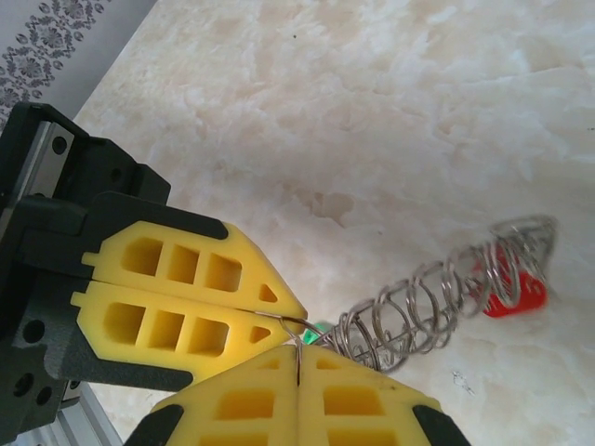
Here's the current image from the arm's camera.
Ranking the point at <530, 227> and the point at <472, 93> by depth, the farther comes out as the point at <472, 93>.
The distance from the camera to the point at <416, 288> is 10 in.
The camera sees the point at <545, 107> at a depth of 10 in.
